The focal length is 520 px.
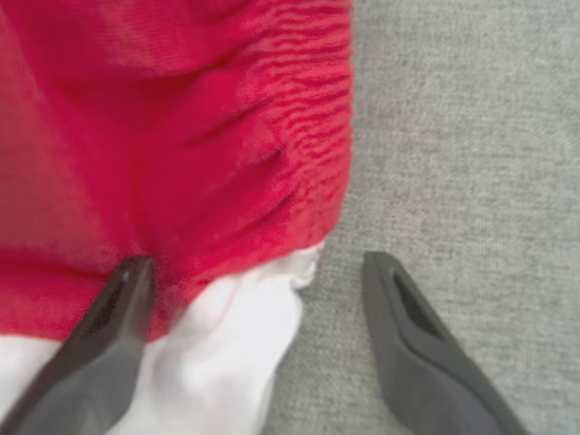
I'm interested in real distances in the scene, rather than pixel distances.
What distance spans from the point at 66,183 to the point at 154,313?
29 millimetres

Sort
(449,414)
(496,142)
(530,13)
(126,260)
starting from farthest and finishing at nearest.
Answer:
1. (530,13)
2. (496,142)
3. (126,260)
4. (449,414)

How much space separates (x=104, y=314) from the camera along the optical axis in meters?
0.09

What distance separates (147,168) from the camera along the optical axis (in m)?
0.09

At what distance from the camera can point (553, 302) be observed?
9.9 cm

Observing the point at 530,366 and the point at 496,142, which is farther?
the point at 496,142

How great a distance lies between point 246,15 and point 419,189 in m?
0.05

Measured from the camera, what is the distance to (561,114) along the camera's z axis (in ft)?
0.40

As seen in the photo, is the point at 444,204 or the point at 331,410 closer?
the point at 331,410

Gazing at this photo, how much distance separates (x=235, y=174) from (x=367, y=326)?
37mm

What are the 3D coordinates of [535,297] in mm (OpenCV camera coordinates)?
(45, 15, 99)

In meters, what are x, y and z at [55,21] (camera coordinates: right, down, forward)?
(-0.037, -0.031, 0.080)

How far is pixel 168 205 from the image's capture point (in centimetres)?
9.1

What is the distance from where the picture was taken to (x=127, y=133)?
0.09 metres

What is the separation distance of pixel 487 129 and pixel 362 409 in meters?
0.07

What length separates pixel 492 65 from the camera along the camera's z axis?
13.3cm

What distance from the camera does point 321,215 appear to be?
0.09 metres

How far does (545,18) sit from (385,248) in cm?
8.4

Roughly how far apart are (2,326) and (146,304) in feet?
0.08

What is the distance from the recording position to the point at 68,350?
0.08m

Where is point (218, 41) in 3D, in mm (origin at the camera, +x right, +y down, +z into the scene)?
(-12, -30, 89)

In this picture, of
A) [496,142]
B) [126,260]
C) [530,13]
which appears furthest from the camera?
[530,13]
